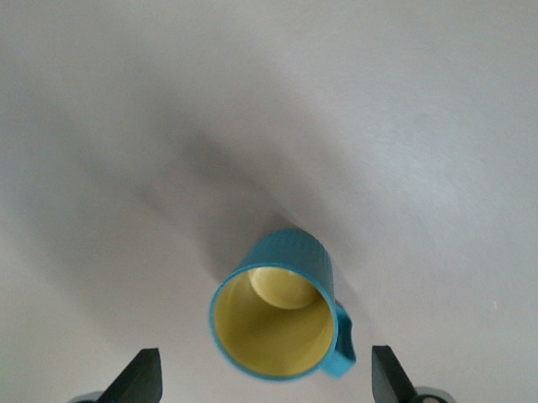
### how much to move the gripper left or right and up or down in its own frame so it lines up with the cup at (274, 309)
Left by 1mm, then down by 28mm.

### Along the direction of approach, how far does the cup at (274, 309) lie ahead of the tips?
131mm.

